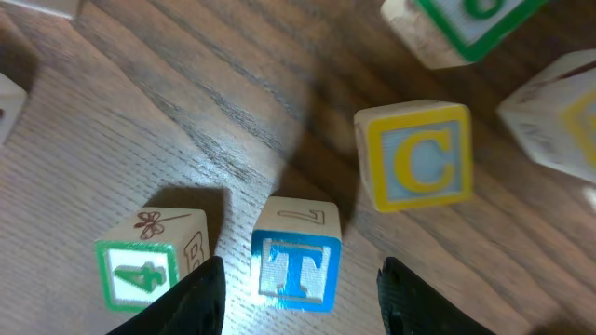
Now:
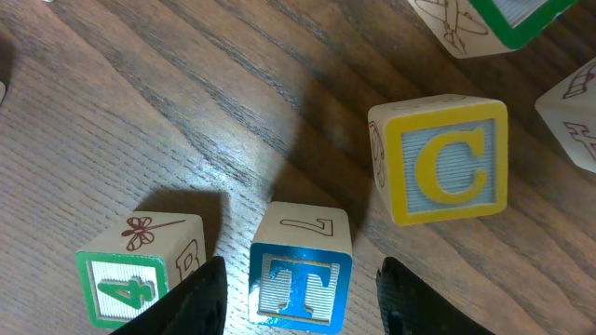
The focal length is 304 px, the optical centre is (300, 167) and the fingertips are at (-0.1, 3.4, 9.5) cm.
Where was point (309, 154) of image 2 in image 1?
[303, 154]
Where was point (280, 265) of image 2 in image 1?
[278, 249]
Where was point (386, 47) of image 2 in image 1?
[369, 60]
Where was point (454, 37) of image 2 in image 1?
[425, 52]
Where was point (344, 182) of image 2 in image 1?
[334, 179]
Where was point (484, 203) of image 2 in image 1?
[452, 192]
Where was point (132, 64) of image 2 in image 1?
[144, 74]
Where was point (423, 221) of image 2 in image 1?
[401, 208]
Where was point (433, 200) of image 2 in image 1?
[409, 190]
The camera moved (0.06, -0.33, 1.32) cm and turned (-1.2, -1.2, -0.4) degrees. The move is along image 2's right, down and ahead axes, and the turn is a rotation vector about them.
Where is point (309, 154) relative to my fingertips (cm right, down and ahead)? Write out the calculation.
Match in image 1: (303, 154)
Lens distortion: small
Without the rotation = (303, 154) rotated by (1.2, 1.2, 0.4) degrees = (309, 148)
Parallax in y = 148 - 154 = -6 px, too small to triangulate
Depth ≈ 11.0 cm
Right of the camera = (x - centre x) × depth / focal length = (309 - 300) × 11.0 / 304 = 0.3 cm
Down from the camera = (y - centre y) × depth / focal length = (154 - 167) × 11.0 / 304 = -0.5 cm
Offset = (right, down, depth) - fingertips = (0.3, -0.5, 11.0) - (-0.1, 3.4, 9.5) = (0.4, -3.9, 1.5) cm
Would closing now pinch that exact spot? no
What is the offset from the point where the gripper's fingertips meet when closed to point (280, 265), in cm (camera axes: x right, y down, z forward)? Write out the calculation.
Match in image 1: (278, 249)
Lens distortion: small
Without the rotation = (278, 249) rotated by (1.2, 1.2, 0.4) degrees = (284, 242)
Parallax in y = 242 - 265 = -23 px
Pixels from centre = 242 - 167 = 75 px
Depth = (focal length × move down - pixels from centre × move ahead) / parallax = (304 × (-0.33) - 75 × 1.32) / (-23) = (-100.32 - 99) / (-23) = -199.32 / (-23) = 8.7 cm
Right of the camera = (x - centre x) × depth / focal length = (280 - 300) × 8.7 / 304 = -0.6 cm
Down from the camera = (y - centre y) × depth / focal length = (265 - 167) × 8.7 / 304 = 2.8 cm
Offset = (right, down, depth) - fingertips = (-0.6, 2.8, 8.7) - (-0.1, 3.4, 9.5) = (-0.5, -0.6, -0.8) cm
Would closing now pinch that exact spot? yes
